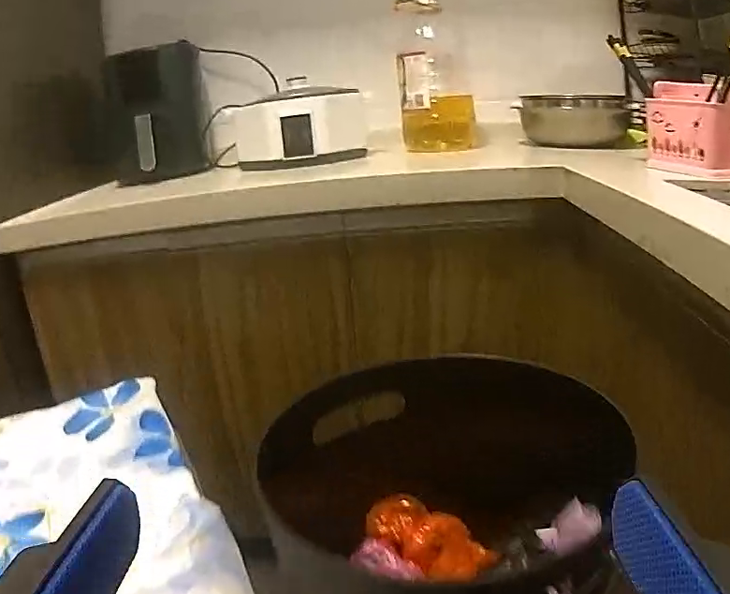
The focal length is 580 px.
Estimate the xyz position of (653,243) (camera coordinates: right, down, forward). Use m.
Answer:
(0.274, -0.054, 0.502)

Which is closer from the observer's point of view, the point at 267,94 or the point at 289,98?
the point at 289,98

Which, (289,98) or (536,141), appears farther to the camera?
(536,141)

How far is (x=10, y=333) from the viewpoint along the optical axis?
931 millimetres

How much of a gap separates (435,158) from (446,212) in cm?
19.5

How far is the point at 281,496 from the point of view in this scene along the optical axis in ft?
1.153

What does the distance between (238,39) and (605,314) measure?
3.536 ft

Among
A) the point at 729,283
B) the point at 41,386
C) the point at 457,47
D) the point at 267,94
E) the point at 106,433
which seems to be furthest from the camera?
the point at 267,94

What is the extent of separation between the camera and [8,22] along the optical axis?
2.943 ft

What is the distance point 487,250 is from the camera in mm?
886

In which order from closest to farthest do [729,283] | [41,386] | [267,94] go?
[729,283] < [41,386] < [267,94]

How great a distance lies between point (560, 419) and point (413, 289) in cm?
54.2

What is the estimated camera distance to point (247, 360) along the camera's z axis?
96.6cm

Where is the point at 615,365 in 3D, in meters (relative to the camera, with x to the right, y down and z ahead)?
(0.326, 0.087, 0.703)

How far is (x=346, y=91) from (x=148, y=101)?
42.6 centimetres

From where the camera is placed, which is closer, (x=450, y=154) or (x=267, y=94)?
(x=450, y=154)

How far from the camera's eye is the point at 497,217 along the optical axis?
0.869 m

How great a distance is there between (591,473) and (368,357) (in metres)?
0.620

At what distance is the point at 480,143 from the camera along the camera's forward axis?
1.261m

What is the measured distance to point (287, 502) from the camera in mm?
361

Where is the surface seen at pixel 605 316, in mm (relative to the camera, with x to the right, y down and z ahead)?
(326, 23, 738)

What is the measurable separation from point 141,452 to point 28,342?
0.687 m

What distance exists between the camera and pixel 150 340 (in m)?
0.965
